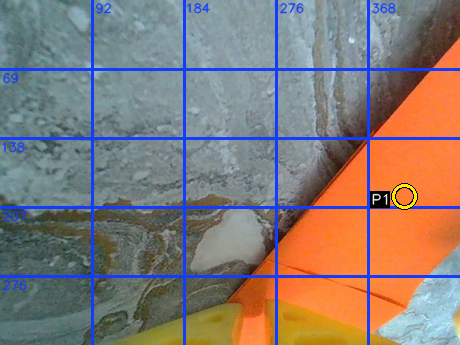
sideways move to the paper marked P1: right: 5 centimeters
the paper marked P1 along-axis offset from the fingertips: 3 centimeters
